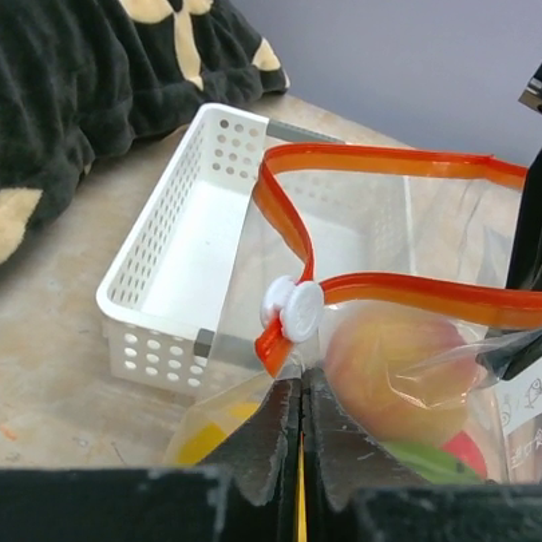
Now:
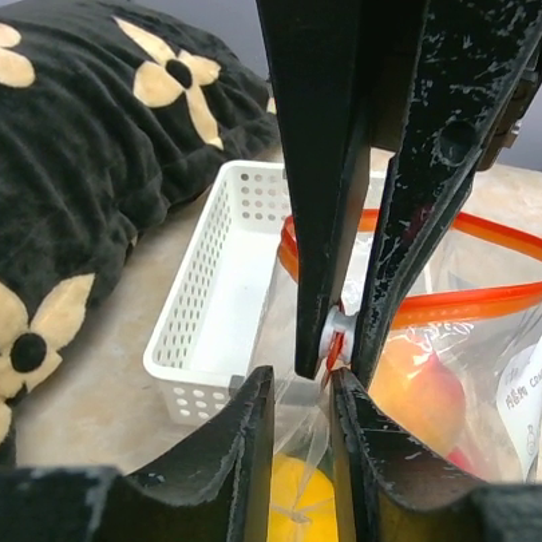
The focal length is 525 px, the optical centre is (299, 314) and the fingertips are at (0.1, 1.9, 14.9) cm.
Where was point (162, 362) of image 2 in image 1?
[116, 301]
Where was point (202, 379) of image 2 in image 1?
[163, 327]
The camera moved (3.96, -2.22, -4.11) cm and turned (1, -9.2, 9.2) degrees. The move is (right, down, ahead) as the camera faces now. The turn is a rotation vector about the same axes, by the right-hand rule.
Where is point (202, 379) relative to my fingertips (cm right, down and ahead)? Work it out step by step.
Match in image 1: (163, 327)
Lens distortion: small
Without the rotation = (163, 327) rotated by (-1, 9.2, -9.2) degrees = (254, 350)
Shift in x = 254 − 202 = 52 px
Pixels from centre = 254 − 299 = -45 px
Depth = (focal length × move right − pixels from centre × move ahead) / shift = (525 × 3.96 − (-45) × (-4.11)) / 52 = (2079 − 184.95) / 52 = 1894.05 / 52 = 36.4 cm
Right of the camera = (x − centre x) × depth / focal length = (202 − 299) × 36.4 / 525 = -6.7 cm
Down from the camera = (y − centre y) × depth / focal length = (379 − 314) × 36.4 / 525 = 4.5 cm
From the fingertips = (right, down, depth) − fingertips = (-6.7, 4.5, 36.4) − (0.1, 1.9, 14.9) = (-6.8, 2.6, 21.5) cm
Would closing now pinch that exact spot? no
